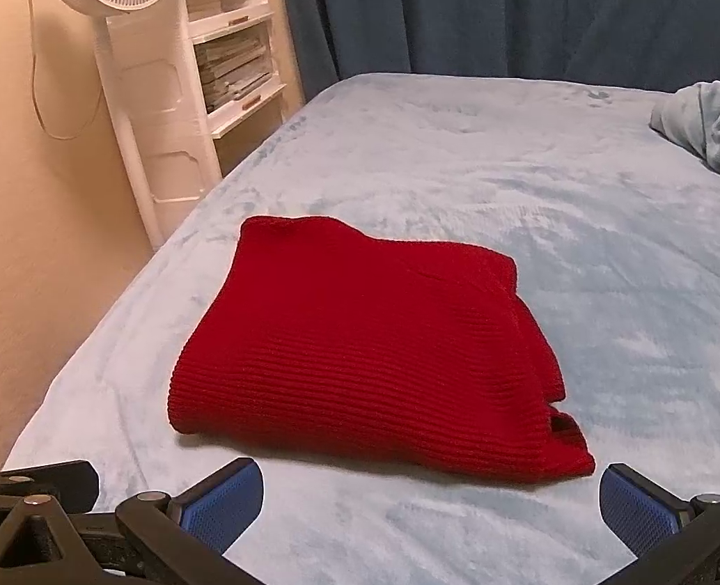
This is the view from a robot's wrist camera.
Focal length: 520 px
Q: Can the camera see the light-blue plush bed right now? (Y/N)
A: Y
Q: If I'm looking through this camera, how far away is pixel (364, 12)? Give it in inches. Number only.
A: 51.4
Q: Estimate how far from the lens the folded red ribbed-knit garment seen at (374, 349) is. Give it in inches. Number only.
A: 15.2
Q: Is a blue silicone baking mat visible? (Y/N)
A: N
